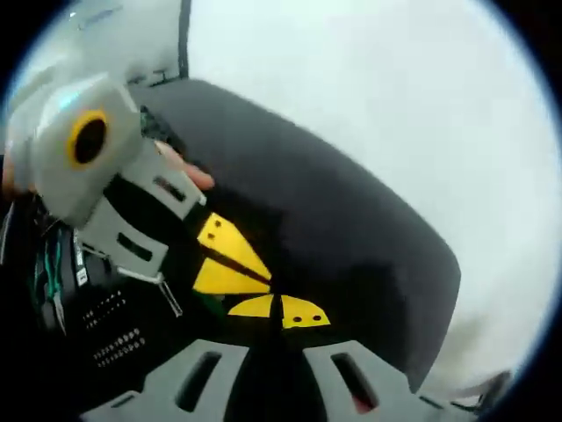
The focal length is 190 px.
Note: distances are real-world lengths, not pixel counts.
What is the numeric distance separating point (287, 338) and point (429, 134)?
0.302 m

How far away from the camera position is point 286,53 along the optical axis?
0.292m

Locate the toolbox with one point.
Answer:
(109, 338)

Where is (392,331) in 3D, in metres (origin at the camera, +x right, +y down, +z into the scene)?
(0.112, 0.121, 0.129)

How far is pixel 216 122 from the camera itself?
0.328 meters

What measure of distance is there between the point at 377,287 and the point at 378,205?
124 mm

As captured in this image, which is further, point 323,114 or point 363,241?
point 323,114

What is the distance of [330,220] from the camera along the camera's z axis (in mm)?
205

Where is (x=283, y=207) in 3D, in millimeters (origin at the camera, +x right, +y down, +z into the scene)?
(5, -3, 206)

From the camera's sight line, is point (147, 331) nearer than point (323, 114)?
Yes

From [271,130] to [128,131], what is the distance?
290 mm

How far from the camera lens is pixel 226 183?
0.217 meters

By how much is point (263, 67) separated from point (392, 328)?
54.6cm

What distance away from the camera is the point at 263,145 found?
0.289 m

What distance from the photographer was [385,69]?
18.4 cm

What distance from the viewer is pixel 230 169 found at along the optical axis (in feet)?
0.775

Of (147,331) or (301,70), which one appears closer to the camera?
(147,331)

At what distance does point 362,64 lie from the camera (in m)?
0.207
